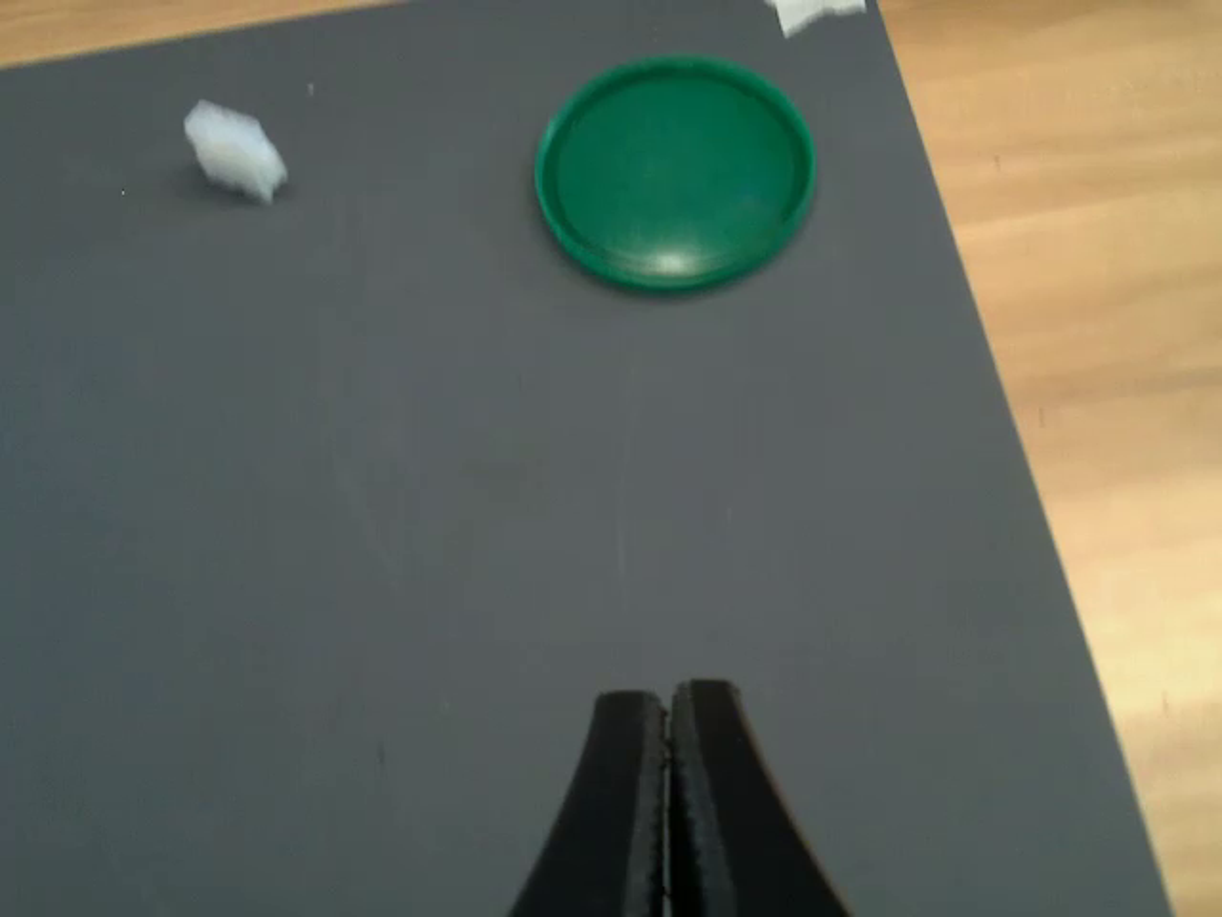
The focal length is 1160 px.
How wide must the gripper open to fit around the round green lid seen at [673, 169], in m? It measures about 0.09 m.
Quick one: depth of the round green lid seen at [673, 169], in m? Roughly 0.37 m from the viewpoint.
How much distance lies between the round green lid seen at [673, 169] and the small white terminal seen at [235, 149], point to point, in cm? Best guess: 14 cm.
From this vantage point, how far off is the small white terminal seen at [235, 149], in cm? It's about 37 cm away.
